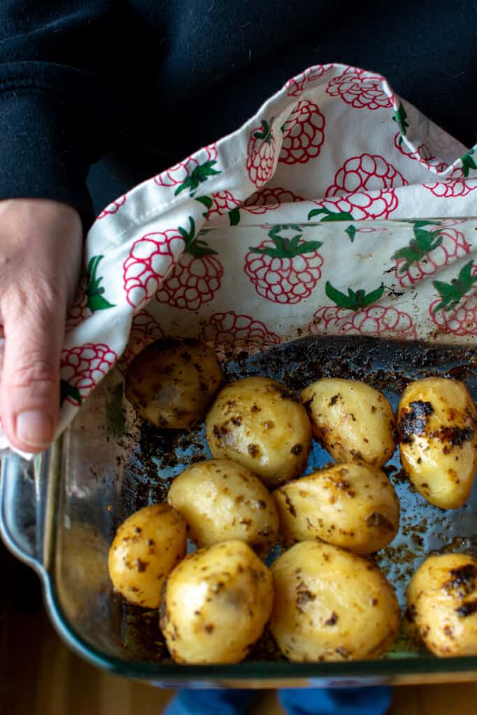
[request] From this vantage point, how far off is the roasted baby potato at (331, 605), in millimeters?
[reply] About 418 millimeters.
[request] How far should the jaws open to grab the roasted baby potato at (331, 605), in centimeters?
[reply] Just about 4.9 centimeters.
